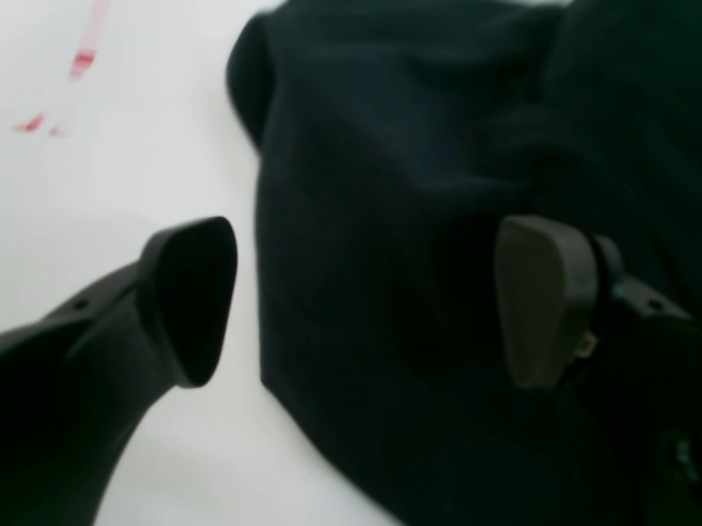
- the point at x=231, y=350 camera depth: 146 mm.
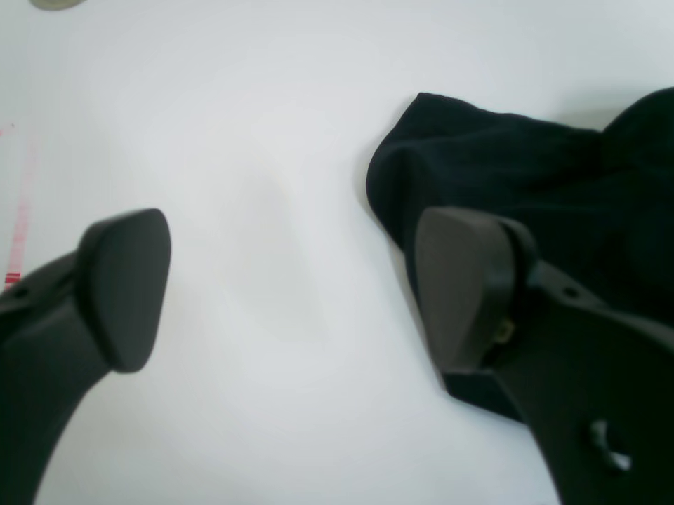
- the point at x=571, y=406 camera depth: 68 mm.
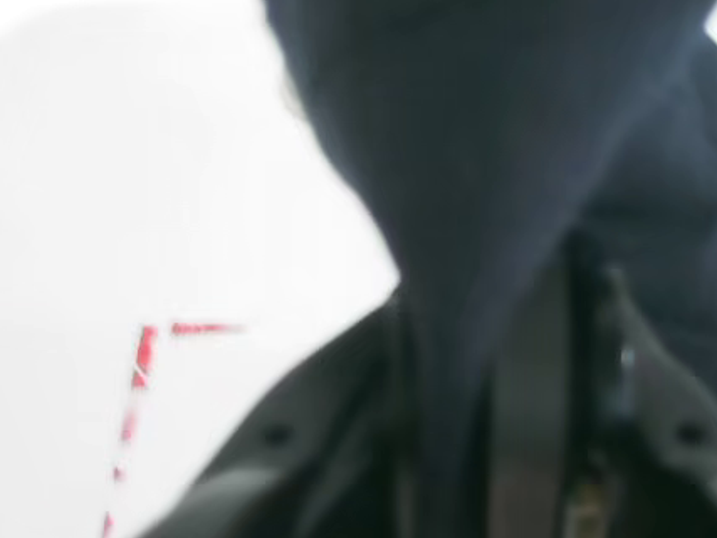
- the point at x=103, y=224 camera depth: 514 mm.
